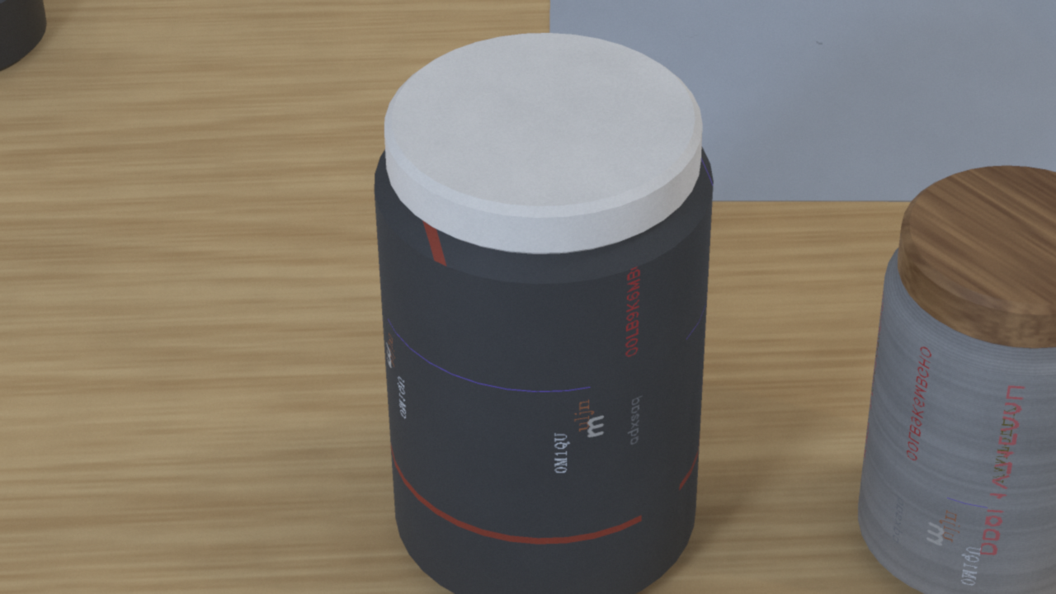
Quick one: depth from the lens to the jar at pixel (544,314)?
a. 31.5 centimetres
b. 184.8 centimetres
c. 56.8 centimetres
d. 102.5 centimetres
c

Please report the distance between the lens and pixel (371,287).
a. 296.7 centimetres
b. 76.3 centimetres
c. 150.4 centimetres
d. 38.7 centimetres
b

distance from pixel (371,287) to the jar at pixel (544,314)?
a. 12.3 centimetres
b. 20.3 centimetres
b

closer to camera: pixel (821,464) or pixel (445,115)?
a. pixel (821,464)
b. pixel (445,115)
b

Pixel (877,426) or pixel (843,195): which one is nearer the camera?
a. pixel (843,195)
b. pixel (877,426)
b

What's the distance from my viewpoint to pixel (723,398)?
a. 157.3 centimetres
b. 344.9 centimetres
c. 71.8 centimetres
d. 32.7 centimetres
c

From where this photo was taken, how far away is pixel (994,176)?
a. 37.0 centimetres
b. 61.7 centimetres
b

